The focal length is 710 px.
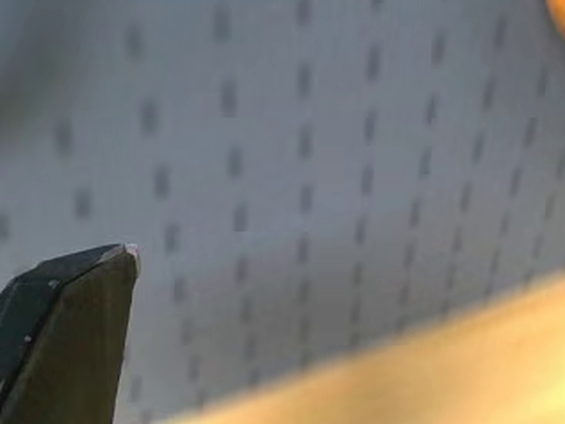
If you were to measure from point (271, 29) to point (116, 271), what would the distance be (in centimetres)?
13.9

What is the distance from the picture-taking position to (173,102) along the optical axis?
22.2 centimetres

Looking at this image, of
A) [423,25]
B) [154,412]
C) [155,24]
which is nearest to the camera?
[155,24]

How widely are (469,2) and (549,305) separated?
0.14 metres

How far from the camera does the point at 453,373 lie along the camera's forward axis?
299 mm

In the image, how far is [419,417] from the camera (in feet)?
0.95

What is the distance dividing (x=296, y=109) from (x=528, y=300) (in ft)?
0.48

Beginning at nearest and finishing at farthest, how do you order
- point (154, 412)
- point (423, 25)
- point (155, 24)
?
1. point (155, 24)
2. point (423, 25)
3. point (154, 412)

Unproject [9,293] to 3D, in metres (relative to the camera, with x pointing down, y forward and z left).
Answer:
(0.009, 0.080, 0.031)

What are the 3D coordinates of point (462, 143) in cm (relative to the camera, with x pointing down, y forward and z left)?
(-2.9, 29.1, -7.5)

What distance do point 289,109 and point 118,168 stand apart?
0.06 m

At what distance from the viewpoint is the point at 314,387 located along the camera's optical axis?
0.962ft

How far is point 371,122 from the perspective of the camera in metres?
0.26

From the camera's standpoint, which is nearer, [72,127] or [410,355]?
[72,127]

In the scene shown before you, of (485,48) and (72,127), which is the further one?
(485,48)

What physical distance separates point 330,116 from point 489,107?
0.238ft

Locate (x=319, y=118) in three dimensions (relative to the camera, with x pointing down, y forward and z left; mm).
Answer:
(-33, 251, -13)

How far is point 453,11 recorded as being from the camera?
0.791ft

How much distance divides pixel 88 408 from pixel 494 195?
0.878ft

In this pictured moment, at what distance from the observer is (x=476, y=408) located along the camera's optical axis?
0.29m

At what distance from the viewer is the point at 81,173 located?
8.87 inches

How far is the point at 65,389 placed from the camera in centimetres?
7.7

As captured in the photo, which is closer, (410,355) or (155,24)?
(155,24)
